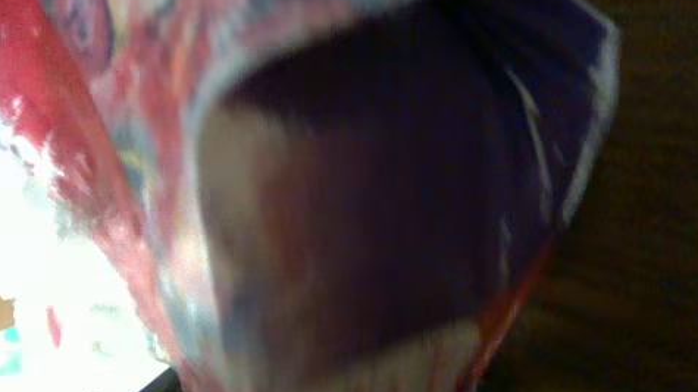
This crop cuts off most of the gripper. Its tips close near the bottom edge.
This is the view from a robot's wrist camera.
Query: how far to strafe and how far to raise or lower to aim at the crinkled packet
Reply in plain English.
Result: The lateral and vertical move bringing the gripper in line with the crinkled packet is 0.4 cm left and 5.4 cm up.
